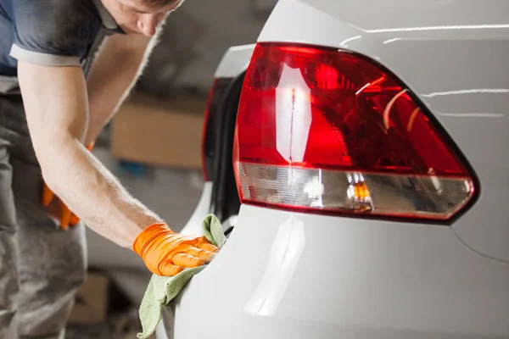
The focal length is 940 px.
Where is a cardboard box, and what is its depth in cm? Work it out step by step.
Pixel: (159, 131)
Edges: (111, 130), (201, 133)
Size in pixels = sqrt((201 - 111)^2 + (133 - 130)^2) = 90 px
Physical size ≈ 43.7 cm
Distance = focal length * physical size / size in pixels = 940 * 43.7 / 90 = 456.4 cm
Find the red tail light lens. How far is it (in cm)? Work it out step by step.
Pixel: (340, 140)
Edges: (240, 99), (472, 194)
Size in pixels = sqrt((472 - 240)^2 + (194 - 99)^2) = 251 px
Physical size ≈ 36.4 cm
Distance = focal length * physical size / size in pixels = 940 * 36.4 / 251 = 136.3 cm
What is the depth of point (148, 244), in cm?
171.6
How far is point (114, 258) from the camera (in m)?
3.974
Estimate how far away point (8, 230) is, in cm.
209.6
